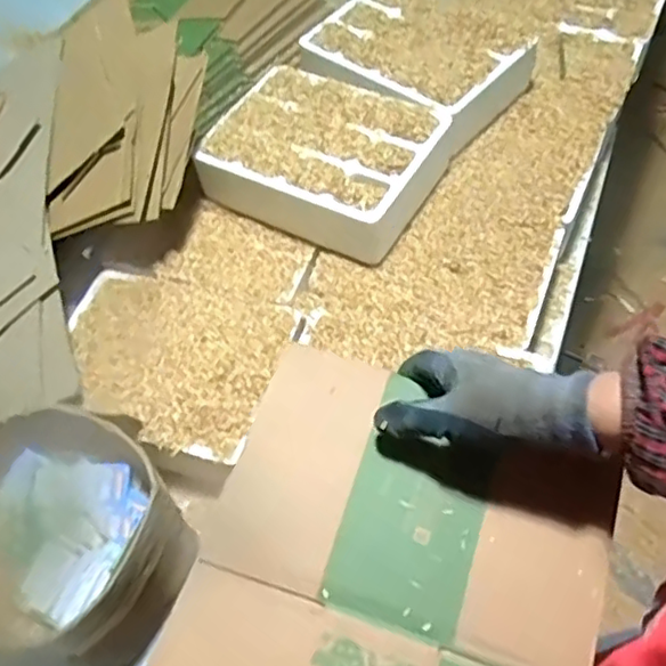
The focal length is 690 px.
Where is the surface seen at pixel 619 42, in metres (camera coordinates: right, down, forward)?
(0.411, -0.415, 0.994)

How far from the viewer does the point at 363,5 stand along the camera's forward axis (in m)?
0.929

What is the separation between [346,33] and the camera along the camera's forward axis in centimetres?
89.0

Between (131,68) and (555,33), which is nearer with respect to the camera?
(131,68)

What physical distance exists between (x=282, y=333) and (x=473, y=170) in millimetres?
317

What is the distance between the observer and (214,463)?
0.641m

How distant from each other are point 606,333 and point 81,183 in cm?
142.4

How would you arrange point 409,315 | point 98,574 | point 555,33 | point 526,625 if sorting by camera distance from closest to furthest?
point 526,625
point 98,574
point 409,315
point 555,33

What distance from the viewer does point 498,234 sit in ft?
2.551

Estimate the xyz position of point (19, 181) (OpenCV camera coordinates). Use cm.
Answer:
(-35.8, -17.3, 79.3)

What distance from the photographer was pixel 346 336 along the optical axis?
70.5cm

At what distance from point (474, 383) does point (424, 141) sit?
0.391m

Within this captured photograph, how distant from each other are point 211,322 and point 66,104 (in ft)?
1.076

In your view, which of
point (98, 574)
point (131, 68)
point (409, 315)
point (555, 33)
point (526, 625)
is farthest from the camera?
point (555, 33)

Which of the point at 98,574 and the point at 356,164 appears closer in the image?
the point at 98,574

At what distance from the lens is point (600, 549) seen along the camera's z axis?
1.602 ft

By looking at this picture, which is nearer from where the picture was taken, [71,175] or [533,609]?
[533,609]

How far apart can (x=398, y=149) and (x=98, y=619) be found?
1.786 feet

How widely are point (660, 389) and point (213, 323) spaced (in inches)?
17.79

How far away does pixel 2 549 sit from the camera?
597mm

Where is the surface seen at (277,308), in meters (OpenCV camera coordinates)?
(-0.059, -0.026, 0.737)

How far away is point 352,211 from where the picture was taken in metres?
0.715

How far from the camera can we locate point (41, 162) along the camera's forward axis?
0.795 m
